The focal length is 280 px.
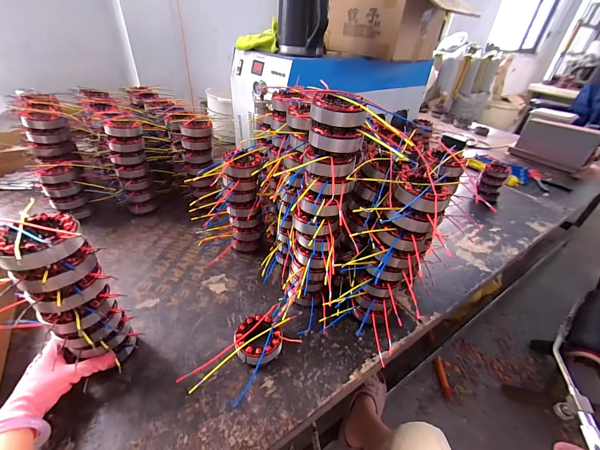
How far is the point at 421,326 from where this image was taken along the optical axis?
0.586 metres

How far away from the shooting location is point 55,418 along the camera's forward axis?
410mm

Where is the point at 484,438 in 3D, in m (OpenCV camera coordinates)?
(0.586, 0.679, 0.878)

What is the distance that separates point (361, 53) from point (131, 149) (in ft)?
2.585

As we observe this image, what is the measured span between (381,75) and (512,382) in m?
1.220

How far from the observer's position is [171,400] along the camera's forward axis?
44.4cm

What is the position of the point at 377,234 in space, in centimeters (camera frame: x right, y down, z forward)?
(13.7, 1.6, 49.1)

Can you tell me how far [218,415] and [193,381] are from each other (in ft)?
0.245

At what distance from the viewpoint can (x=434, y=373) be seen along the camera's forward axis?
102.0 cm

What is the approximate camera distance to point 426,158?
0.577m

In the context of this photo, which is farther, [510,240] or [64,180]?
[510,240]

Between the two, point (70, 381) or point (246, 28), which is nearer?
point (70, 381)

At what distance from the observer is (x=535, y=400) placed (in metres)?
0.961

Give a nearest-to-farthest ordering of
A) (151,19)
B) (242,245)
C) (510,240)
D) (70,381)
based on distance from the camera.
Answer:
(70,381)
(242,245)
(510,240)
(151,19)

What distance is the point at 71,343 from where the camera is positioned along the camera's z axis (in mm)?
409

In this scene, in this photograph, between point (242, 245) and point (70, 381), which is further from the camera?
point (242, 245)

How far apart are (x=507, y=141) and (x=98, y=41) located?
238.5cm

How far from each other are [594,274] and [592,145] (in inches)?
24.31

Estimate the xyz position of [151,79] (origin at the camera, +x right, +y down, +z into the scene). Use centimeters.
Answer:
(-70.5, -69.4, 131.6)

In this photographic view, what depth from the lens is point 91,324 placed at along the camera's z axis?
0.409 m

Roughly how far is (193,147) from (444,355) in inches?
48.06

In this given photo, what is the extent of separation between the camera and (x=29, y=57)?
1.393 meters

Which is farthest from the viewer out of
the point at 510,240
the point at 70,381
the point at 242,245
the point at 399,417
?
the point at 399,417
